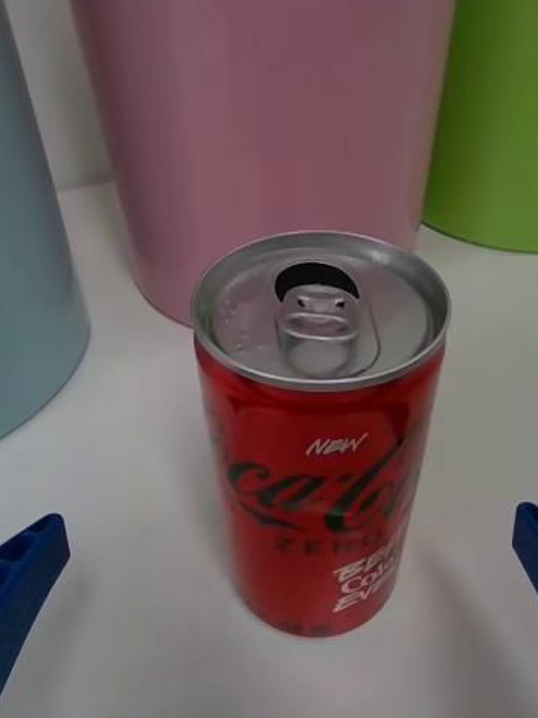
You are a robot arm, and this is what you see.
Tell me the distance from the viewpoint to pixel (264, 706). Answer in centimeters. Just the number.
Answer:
15.4
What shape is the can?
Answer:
A cylinder
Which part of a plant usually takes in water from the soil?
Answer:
The roots
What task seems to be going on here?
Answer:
The gripper seems to be moving in to pick up the drink can, perhaps to sort it into a bin.
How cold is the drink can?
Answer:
I can't tell the can's temperature from a photo.
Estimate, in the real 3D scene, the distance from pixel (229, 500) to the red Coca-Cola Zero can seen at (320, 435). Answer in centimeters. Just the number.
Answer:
3.9
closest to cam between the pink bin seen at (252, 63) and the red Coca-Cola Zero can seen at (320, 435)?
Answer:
red Coca-Cola Zero can
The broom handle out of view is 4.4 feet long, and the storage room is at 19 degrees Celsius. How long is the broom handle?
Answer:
The broom handle is 4.4 feet long.
